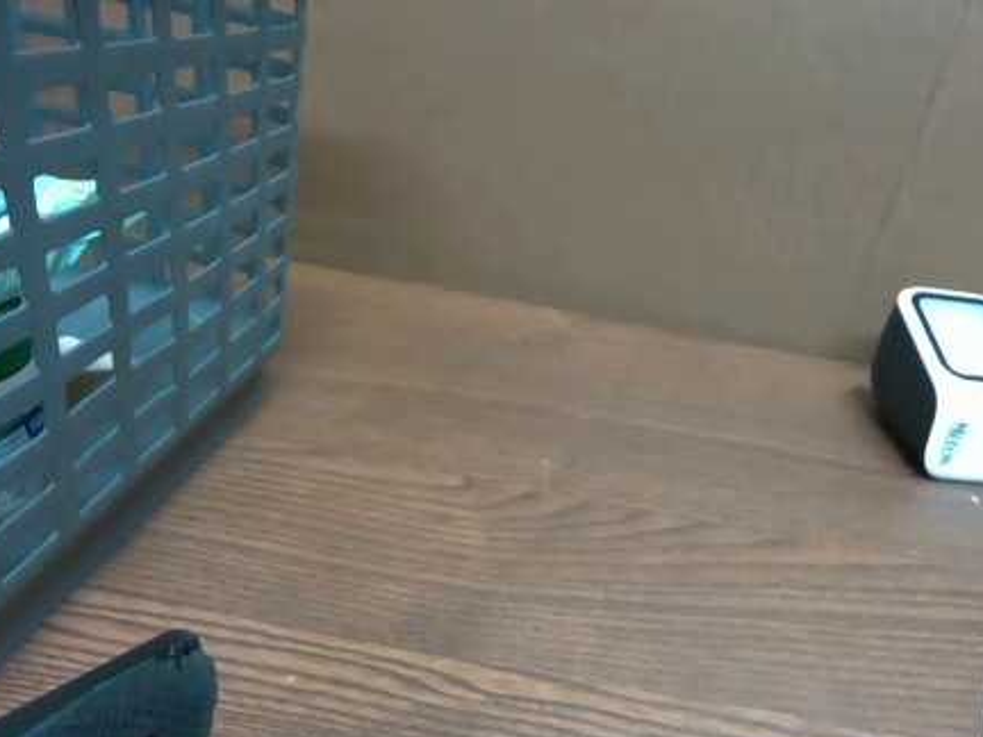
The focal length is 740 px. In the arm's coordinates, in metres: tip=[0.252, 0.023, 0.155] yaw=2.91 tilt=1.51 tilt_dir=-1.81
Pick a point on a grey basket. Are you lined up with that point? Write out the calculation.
Grey basket: at (76, 60)
Where the gripper would land, going straight down: below the picture
Error right in the picture ≈ -0.157 m
Error up in the picture ≈ 0.165 m
Picture right, in the arm's axes = (cos(yaw), sin(yaw)) = (cos(2.91), sin(2.91)) = (-0.973, 0.230)
Picture up, in the arm's axes = (-sin(yaw), cos(yaw)) = (-0.230, -0.973)
Move = error right × picture right + error up × picture up = -0.157 × (-0.973, 0.230) + 0.165 × (-0.230, -0.973) = (0.115, -0.197) m
Goal = tip + move = (0.252, 0.023) + (0.115, -0.197) = (0.367, -0.174) m
Distance to move = √(0.115² + (-0.197)²) = 0.228 m
Lined up (within 0.02 m)? 0.228 ≥ 0.02, so no
